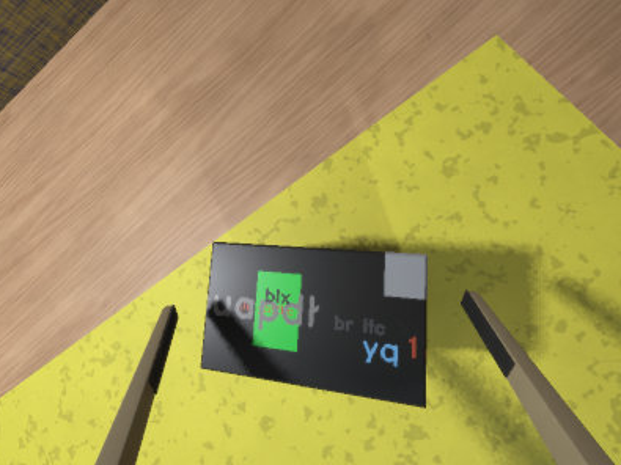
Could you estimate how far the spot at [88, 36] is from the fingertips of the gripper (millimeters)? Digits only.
282

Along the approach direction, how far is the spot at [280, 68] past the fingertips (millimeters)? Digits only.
158

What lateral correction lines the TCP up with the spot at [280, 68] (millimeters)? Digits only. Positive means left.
9

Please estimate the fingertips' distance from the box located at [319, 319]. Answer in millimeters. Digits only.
5

